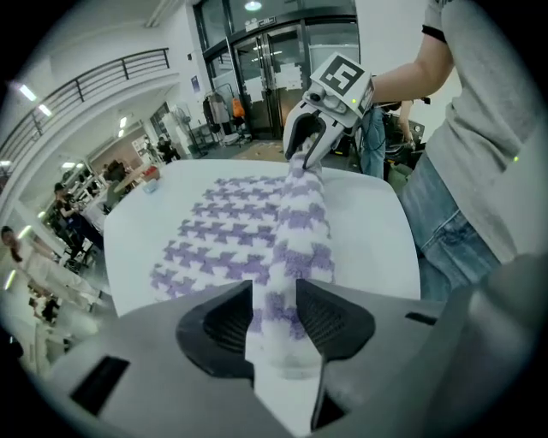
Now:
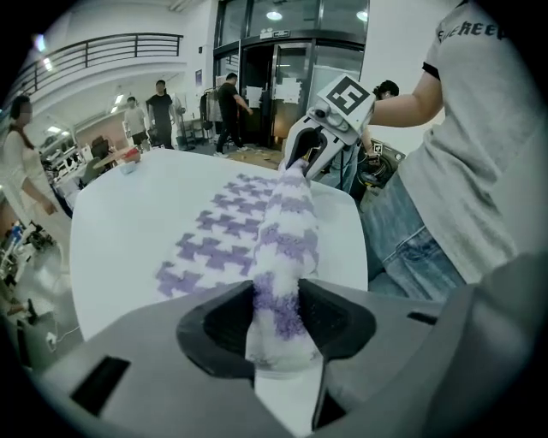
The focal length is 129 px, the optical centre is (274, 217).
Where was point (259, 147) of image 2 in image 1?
[271, 140]
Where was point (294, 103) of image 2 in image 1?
[298, 89]
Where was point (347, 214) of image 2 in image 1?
[382, 202]
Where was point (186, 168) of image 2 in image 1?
[211, 177]
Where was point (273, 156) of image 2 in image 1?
hidden
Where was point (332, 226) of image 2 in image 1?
[371, 217]
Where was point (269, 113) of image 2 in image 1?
[274, 103]
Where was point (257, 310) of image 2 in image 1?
on the gripper
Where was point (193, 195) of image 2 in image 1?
[227, 204]
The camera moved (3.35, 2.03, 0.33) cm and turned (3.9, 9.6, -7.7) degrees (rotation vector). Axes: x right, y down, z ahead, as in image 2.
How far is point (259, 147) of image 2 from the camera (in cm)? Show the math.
Match in image 1: (271, 140)
Lens distortion: too large to triangulate
Depth by eye: about 293.6 cm
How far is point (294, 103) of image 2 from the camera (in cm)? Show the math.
Match in image 1: (298, 89)
Lens distortion: too large to triangulate
Depth by eye: about 225.4 cm
